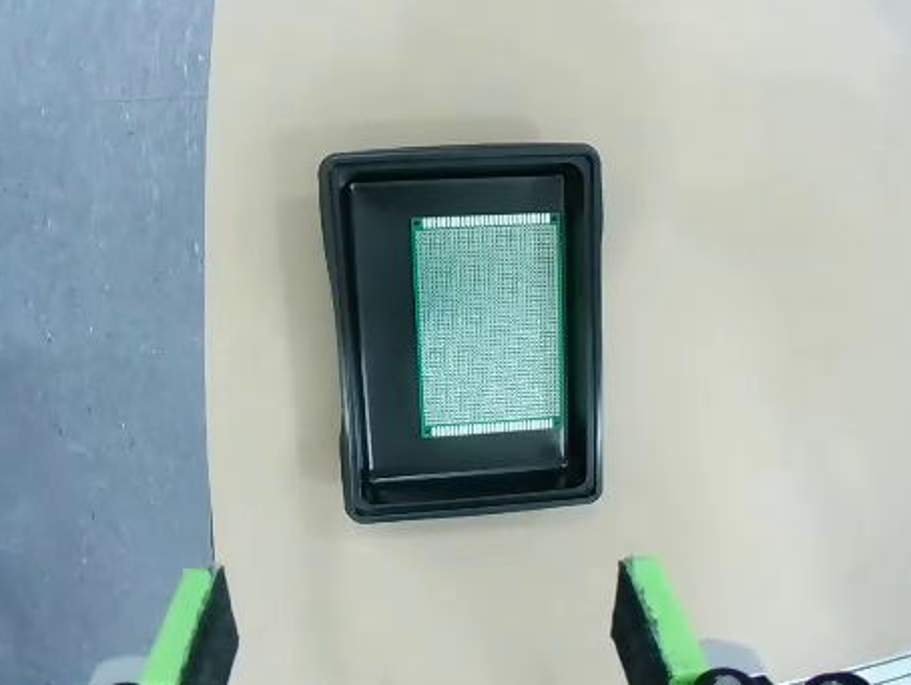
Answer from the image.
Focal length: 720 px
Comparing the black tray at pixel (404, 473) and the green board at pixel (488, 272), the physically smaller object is the green board.
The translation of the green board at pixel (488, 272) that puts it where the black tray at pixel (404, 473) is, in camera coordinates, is 4.5 cm to the left, 11.0 cm down and 1.9 cm forward.
